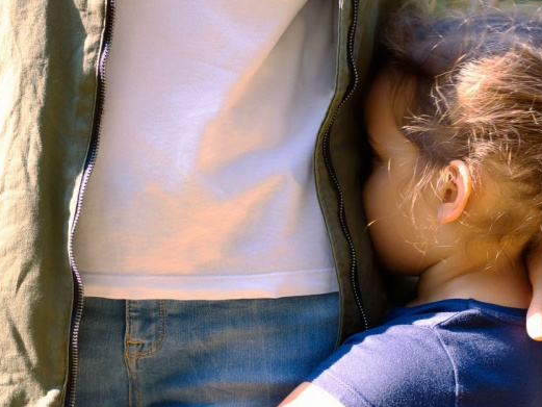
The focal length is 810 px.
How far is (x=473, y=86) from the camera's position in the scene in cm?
154

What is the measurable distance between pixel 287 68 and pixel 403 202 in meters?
0.36

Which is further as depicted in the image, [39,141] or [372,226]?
[372,226]

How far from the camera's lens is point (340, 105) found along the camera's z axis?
1548 mm

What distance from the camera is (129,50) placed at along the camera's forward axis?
145 cm

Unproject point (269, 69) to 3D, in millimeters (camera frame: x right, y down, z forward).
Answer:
(-1, -257, 1554)

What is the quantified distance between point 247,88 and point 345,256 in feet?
1.21

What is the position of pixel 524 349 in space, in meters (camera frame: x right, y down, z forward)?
(0.49, 0.28, 1.54)

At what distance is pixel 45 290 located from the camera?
1387 millimetres

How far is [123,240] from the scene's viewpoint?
4.76ft

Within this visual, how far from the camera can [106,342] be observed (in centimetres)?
147

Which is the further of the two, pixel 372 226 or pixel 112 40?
pixel 372 226

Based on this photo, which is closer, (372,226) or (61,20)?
(61,20)

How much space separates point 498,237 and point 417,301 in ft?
0.72

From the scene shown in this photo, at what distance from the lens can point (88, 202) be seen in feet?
4.74

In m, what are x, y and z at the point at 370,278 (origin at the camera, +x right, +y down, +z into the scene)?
(0.20, 0.15, 1.63)

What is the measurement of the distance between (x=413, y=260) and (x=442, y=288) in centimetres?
9

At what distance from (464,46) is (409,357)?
627 millimetres

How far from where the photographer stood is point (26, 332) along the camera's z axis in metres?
1.39

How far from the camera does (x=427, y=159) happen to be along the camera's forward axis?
1.62 m

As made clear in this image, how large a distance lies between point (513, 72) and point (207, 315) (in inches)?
29.2
